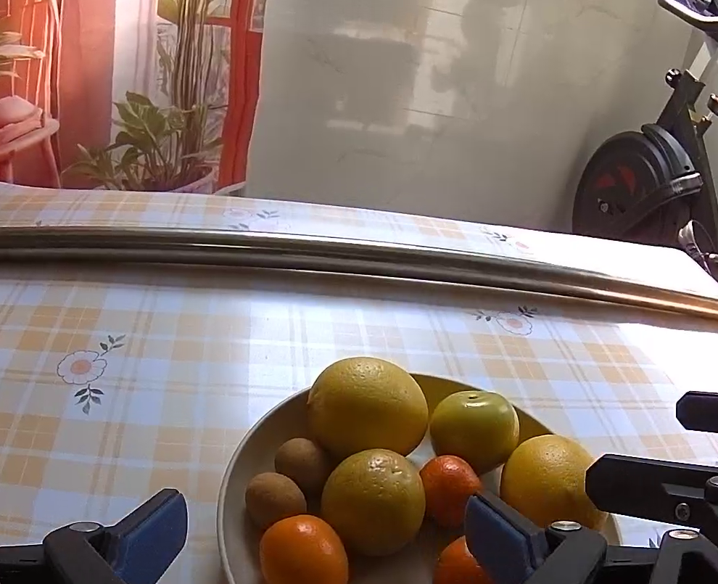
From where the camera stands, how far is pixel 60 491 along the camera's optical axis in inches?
8.70

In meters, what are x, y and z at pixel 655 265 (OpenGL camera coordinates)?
(0.379, 0.046, -0.622)

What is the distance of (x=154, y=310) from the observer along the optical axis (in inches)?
13.92

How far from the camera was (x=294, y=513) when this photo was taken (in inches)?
8.47

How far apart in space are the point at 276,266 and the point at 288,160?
1123 mm

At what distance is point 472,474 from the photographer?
23.8 cm

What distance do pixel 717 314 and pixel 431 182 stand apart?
1150mm

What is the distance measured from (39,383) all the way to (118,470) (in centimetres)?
8.5

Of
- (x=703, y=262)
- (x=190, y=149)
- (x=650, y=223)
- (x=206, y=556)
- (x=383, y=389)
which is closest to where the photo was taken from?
(x=206, y=556)

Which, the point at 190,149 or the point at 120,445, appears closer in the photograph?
the point at 120,445

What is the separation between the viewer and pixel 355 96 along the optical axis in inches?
55.45

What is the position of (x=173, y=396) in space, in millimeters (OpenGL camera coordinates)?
(-105, -58, -292)

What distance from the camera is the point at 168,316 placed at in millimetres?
351

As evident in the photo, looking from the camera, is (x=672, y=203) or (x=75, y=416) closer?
(x=75, y=416)

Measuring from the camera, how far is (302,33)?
50.47 inches

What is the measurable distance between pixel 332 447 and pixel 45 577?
178 mm

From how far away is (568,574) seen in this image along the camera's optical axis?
78mm
